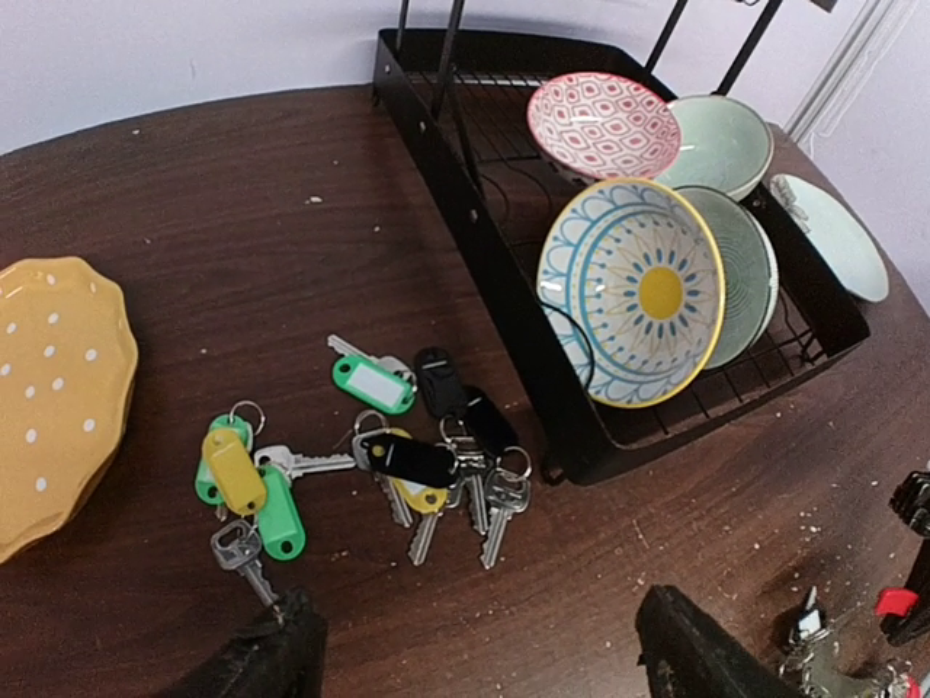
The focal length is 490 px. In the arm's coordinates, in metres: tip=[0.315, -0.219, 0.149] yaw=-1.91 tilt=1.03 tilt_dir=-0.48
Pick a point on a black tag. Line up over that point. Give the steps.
Black tag: at (425, 464)
Going straight down, the gripper lands at: (420, 631)
Gap right in the picture ≈ -0.003 m
Gap up in the picture ≈ 0.083 m
Picture right, in the arm's axes = (cos(yaw), sin(yaw)) = (cos(-1.91), sin(-1.91)) = (-0.333, -0.943)
Picture up, in the arm's axes = (-sin(yaw), cos(yaw)) = (0.943, -0.333)
Move = gap right × picture right + gap up × picture up = -0.003 × (-0.333, -0.943) + 0.083 × (0.943, -0.333) = (0.079, -0.025) m
Target = tip + move = (0.315, -0.219) + (0.079, -0.025) = (0.394, -0.244) m
Length of the move = √(0.079² + (-0.025)²) = 0.083 m
Lined up already (within 0.02 m)? 0.083 ≥ 0.02, so no
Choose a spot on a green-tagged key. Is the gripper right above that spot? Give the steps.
Green-tagged key: at (282, 534)
Going straight down, the gripper lands at: (420, 631)
Gap right in the picture ≈ -0.070 m
Gap up in the picture ≈ 0.040 m
Picture right, in the arm's axes = (cos(yaw), sin(yaw)) = (cos(-1.91), sin(-1.91)) = (-0.333, -0.943)
Picture up, in the arm's axes = (-sin(yaw), cos(yaw)) = (0.943, -0.333)
Move = gap right × picture right + gap up × picture up = -0.070 × (-0.333, -0.943) + 0.040 × (0.943, -0.333) = (0.061, 0.053) m
Target = tip + move = (0.315, -0.219) + (0.061, 0.053) = (0.376, -0.166) m
Length of the move = √(0.061² + 0.053²) = 0.081 m
Lined up (within 0.02 m)? 0.081 ≥ 0.02, so no
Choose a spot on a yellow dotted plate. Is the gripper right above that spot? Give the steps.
Yellow dotted plate: at (69, 355)
Going straight down, the gripper lands at: (420, 631)
Gap right in the picture ≈ -0.224 m
Gap up in the picture ≈ 0.116 m
Picture right, in the arm's axes = (cos(yaw), sin(yaw)) = (cos(-1.91), sin(-1.91)) = (-0.333, -0.943)
Picture up, in the arm's axes = (-sin(yaw), cos(yaw)) = (0.943, -0.333)
Move = gap right × picture right + gap up × picture up = -0.224 × (-0.333, -0.943) + 0.116 × (0.943, -0.333) = (0.184, 0.173) m
Target = tip + move = (0.315, -0.219) + (0.184, 0.173) = (0.499, -0.046) m
Length of the move = √(0.184² + 0.173²) = 0.253 m
Lined up (within 0.02 m)? 0.253 ≥ 0.02, so no
